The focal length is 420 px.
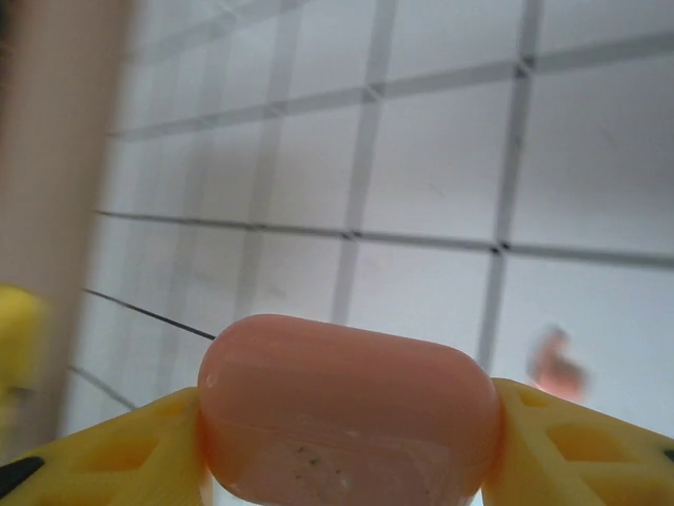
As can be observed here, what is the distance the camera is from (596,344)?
190mm

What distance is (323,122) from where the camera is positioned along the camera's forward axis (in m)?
0.314

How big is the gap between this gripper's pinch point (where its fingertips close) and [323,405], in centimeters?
2.4

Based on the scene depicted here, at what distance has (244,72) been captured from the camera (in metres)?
0.383

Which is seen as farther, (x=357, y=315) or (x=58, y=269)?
(x=58, y=269)

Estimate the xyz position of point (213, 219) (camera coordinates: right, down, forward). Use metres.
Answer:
(-0.114, -0.035, 0.386)

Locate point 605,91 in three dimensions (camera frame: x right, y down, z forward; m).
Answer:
(0.131, -0.081, 0.200)

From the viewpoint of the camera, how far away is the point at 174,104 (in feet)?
1.501

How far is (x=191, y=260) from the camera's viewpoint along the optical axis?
1.310 ft

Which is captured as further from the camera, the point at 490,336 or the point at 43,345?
the point at 43,345

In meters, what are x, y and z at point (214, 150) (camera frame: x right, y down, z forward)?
(-0.117, -0.103, 0.398)

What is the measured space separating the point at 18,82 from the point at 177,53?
0.225 metres

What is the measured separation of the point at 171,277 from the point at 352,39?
0.912 feet

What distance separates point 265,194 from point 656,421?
28.5cm

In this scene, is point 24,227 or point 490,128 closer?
point 490,128

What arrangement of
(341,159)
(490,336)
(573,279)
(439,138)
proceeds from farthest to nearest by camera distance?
(341,159) > (439,138) > (490,336) > (573,279)

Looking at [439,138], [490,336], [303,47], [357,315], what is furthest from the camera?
[303,47]

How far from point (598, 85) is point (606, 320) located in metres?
0.114

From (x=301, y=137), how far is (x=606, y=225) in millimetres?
218

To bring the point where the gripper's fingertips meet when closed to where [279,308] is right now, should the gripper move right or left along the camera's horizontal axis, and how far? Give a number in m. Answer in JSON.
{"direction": "left", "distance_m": 0.046}

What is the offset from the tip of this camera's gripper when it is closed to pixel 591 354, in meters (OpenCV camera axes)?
(0.116, 0.011, 0.098)

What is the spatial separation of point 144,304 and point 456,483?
0.435 meters

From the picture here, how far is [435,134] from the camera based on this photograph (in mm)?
255

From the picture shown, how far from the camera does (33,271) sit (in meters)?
0.545

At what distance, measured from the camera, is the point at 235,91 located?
0.389 meters

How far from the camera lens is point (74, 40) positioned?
1.823 feet

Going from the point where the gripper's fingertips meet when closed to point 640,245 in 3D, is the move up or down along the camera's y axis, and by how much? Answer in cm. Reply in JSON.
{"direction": "up", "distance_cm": 4.0}
